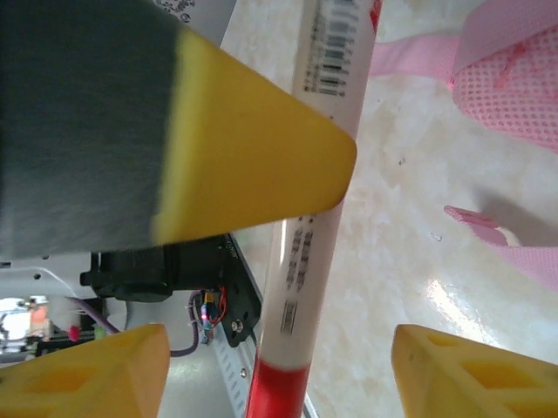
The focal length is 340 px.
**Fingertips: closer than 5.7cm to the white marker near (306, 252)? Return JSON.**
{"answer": true}

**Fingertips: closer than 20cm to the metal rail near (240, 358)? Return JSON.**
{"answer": false}

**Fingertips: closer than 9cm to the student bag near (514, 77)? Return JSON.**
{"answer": false}

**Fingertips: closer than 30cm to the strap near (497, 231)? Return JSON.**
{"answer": true}

